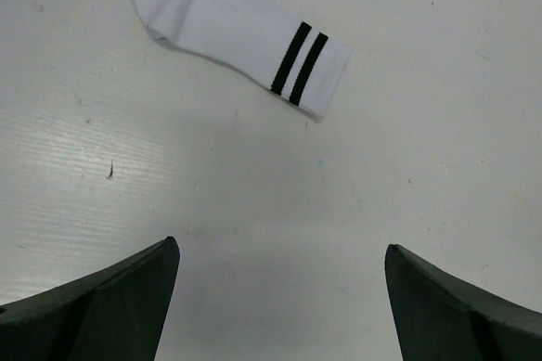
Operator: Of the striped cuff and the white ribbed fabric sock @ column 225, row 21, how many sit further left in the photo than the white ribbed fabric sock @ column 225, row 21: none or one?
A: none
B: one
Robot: A: none
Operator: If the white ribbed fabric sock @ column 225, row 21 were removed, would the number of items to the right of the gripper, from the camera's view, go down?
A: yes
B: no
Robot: B: no
